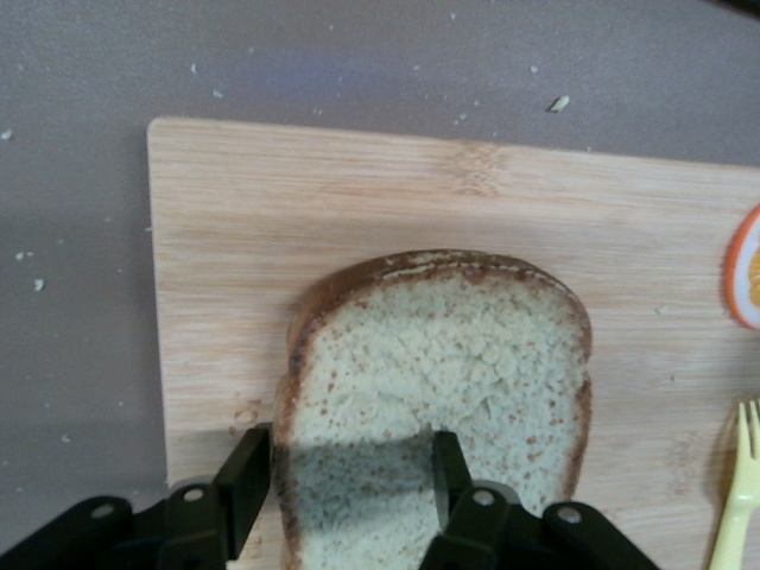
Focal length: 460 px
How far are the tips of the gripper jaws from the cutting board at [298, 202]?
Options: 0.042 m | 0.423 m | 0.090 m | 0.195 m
0.090 m
